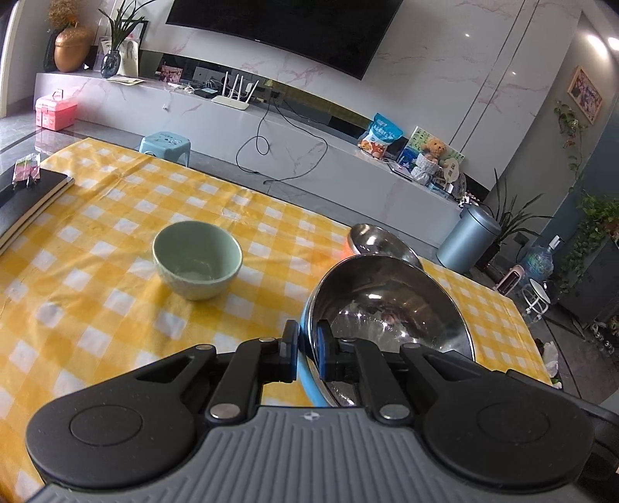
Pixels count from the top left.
The camera depth at the surface at (525, 277) is 1.83 m.
The surface at (267, 165) lies at roughly 1.48 m from the camera.
Looking through the camera, the surface at (483, 265) is about 1.78 m away.
Of the two, the surface at (327, 67) and the surface at (488, 454), the one nearest the camera is the surface at (488, 454).
The surface at (296, 247) and the surface at (458, 279) differ in depth, and the closer of them is the surface at (296, 247).
